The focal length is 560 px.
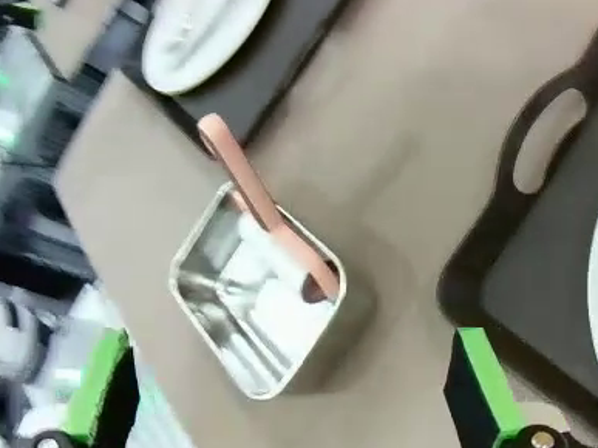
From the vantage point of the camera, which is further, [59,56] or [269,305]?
[59,56]

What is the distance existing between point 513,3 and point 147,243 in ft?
1.59

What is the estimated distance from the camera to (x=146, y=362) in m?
0.59

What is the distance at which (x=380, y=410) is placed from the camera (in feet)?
1.30

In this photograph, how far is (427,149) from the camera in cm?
44.2

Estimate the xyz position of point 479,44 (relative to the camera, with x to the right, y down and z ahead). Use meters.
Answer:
(0.153, -0.151, 0.439)

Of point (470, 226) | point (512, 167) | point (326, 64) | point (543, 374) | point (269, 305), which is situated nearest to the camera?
point (543, 374)

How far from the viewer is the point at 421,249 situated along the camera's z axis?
0.42 meters

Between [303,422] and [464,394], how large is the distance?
340 mm

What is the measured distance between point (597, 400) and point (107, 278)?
23.24 inches

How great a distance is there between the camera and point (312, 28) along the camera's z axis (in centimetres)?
58.1

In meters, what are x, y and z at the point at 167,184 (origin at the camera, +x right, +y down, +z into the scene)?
(-0.161, -0.048, 0.673)

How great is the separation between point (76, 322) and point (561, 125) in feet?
2.59

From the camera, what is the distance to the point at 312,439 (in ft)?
1.40

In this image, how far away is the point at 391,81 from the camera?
19.23 inches

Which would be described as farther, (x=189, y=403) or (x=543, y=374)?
(x=189, y=403)

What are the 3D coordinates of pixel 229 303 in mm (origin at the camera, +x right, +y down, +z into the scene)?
(-67, 76, 530)

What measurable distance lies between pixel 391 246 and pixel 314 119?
0.548ft

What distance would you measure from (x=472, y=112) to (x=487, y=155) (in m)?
0.04

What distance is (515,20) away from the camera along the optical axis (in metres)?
0.42

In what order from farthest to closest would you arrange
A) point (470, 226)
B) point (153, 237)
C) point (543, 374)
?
point (153, 237) > point (470, 226) > point (543, 374)

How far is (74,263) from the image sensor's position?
219.6cm

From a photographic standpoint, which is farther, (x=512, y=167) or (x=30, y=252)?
(x=30, y=252)
